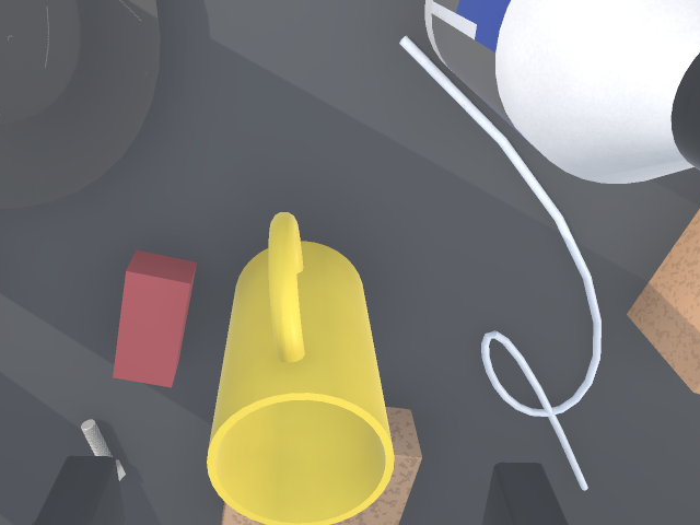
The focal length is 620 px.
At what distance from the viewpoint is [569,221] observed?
0.302 meters

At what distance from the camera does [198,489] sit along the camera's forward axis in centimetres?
37.0

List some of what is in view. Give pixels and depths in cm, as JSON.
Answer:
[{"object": "block", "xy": [153, 318], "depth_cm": 28.6}, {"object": "bolt", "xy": [98, 443], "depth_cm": 33.6}, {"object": "mug", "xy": [333, 364], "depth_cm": 21.6}, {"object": "bottle", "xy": [630, 83], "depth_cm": 12.5}]

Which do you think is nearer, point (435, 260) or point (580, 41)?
point (580, 41)

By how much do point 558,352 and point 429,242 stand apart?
0.335ft

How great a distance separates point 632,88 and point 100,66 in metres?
0.199

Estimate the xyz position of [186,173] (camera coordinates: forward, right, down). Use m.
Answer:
(0.275, -0.074, -0.040)

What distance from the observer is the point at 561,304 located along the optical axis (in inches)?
12.79

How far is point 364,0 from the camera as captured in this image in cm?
24.7

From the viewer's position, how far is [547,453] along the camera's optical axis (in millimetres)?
376

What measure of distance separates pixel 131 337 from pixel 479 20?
209 mm

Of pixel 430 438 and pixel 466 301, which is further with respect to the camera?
pixel 430 438

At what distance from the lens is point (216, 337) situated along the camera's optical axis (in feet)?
1.045

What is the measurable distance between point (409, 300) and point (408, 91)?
0.106 meters

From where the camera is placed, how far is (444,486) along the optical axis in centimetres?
38.3

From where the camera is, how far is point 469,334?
0.330 metres

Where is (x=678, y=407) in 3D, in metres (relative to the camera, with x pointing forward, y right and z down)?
(0.366, 0.189, 0.084)

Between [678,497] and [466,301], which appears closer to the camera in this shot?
[466,301]
